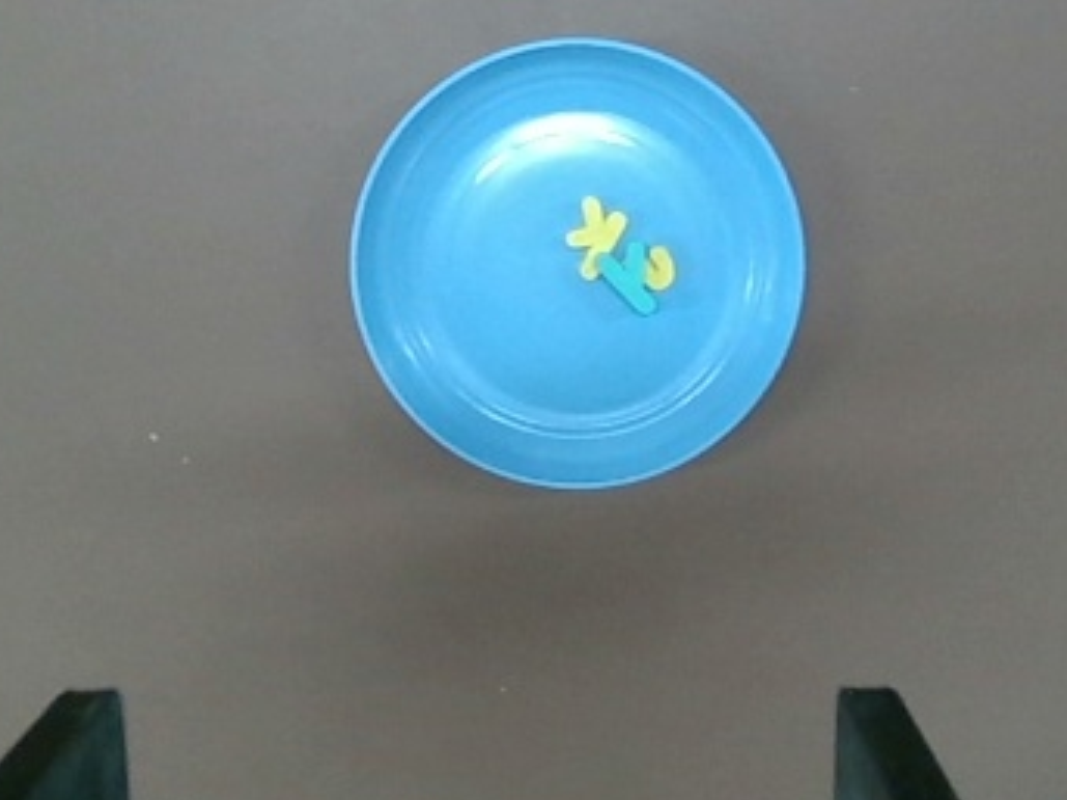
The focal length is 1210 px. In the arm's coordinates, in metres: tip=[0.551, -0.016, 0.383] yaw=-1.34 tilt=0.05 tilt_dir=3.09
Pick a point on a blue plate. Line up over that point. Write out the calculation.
Blue plate: at (573, 244)
Where the gripper would land: (548, 286)
Error right in the image ≈ 0.012 m
Error up in the image ≈ 0.019 m
Image right, in the arm's axes = (cos(yaw), sin(yaw)) = (cos(-1.34), sin(-1.34)) = (0.229, -0.973)
Image up, in the arm's axes = (-sin(yaw), cos(yaw)) = (0.973, 0.229)
Move = error right × image right + error up × image up = 0.012 × (0.229, -0.973) + 0.019 × (0.973, 0.229) = (0.021, -0.007) m
New position = tip + move = (0.551, -0.016) + (0.021, -0.007) = (0.572, -0.023) m
Length of the move = √(0.021² + (-0.007)²) = 0.022 m
Already lined up (within 0.02 m)? 0.022 ≥ 0.02, so no
